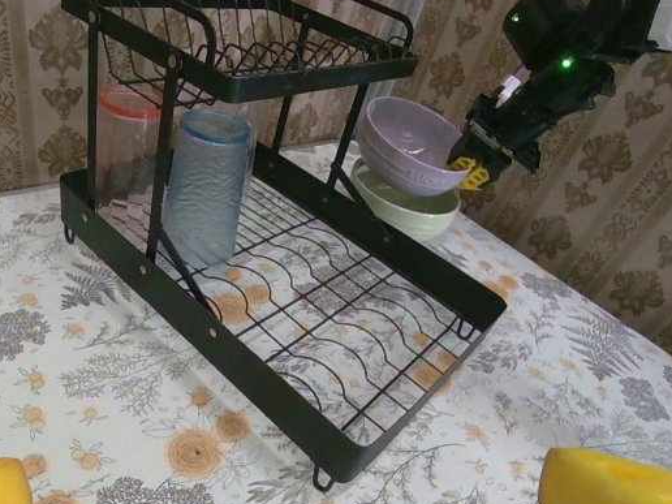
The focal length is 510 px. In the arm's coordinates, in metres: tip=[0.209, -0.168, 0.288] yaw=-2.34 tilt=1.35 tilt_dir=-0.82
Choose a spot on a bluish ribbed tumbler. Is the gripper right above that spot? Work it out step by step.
Bluish ribbed tumbler: at (207, 180)
Going straight down, the gripper lands: below the picture
Offset right in the picture ~ -0.032 m
Offset up in the picture ~ 0.385 m
Picture right, in the arm's axes = (cos(yaw), sin(yaw)) = (cos(-2.34), sin(-2.34)) = (-0.696, -0.718)
Picture up, in the arm's axes = (-sin(yaw), cos(yaw)) = (0.718, -0.696)
Move = offset right * picture right + offset up * picture up = -0.032 * (-0.696, -0.718) + 0.385 * (0.718, -0.696) = (0.299, -0.245) m
Target = tip + move = (0.209, -0.168) + (0.299, -0.245) = (0.508, -0.413) m
Length of the move = sqrt(0.299**2 + (-0.245)**2) = 0.387 m
Lined up (within 0.02 m)? 0.387 >= 0.02, so no
